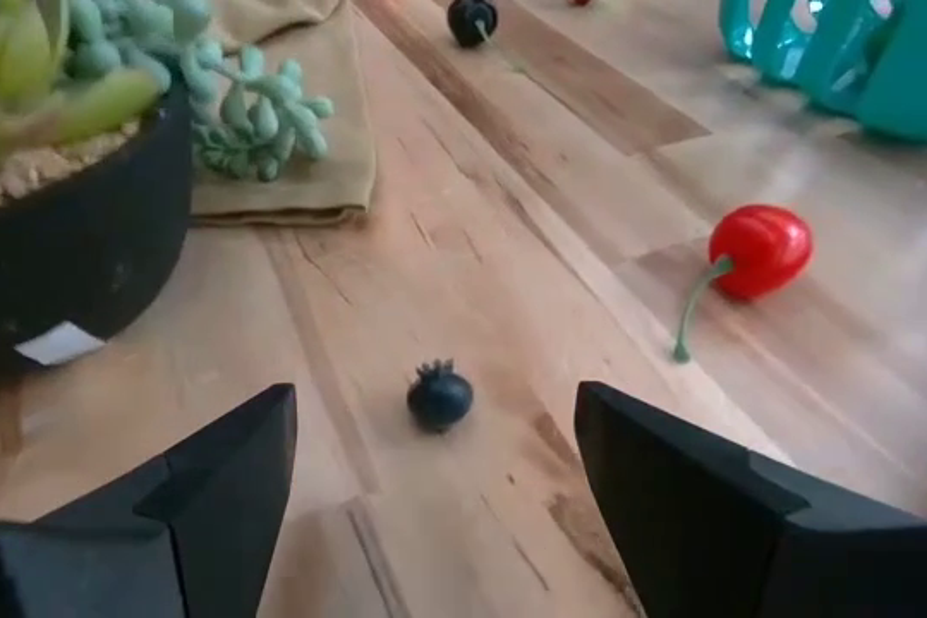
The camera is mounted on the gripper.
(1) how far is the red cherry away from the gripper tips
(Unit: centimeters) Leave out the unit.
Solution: 10.2
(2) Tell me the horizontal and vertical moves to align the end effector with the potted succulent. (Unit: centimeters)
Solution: 8.1 to the left and 2.9 up
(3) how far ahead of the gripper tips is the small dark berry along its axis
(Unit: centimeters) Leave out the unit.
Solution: 1.6
